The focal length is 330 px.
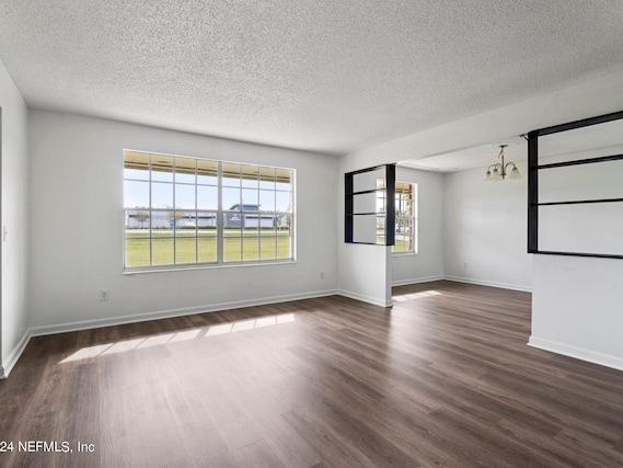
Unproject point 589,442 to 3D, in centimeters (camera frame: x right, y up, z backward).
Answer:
(162, -121, -185)

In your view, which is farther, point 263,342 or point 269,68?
point 263,342

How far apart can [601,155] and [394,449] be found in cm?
609

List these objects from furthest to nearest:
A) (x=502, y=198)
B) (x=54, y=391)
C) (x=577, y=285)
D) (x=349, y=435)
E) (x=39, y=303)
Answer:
(x=502, y=198) > (x=39, y=303) > (x=577, y=285) > (x=54, y=391) > (x=349, y=435)

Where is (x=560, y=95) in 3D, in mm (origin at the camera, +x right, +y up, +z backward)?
(2475, 1372, -3164)

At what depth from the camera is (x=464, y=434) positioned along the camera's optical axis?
6.39ft

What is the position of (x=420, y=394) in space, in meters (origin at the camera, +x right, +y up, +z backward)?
(0.84, -1.22, -2.46)

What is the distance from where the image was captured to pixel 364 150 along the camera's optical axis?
569cm

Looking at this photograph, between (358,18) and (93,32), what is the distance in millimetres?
1868

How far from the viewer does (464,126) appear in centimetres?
404

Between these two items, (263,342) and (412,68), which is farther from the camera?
(263,342)

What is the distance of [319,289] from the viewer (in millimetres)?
6081

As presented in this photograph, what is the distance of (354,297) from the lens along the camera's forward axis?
5.90 meters

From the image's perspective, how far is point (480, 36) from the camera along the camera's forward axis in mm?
2328

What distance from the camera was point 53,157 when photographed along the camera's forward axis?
13.2 ft

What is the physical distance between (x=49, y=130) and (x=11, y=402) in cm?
305

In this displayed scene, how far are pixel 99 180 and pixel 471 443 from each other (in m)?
4.74

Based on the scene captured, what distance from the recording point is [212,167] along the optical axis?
5.17m

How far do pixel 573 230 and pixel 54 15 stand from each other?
7012 mm

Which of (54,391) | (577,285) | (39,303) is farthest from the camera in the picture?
(39,303)

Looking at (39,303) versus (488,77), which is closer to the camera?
(488,77)

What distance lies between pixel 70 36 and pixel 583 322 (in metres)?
4.97

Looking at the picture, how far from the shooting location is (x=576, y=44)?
2390 millimetres
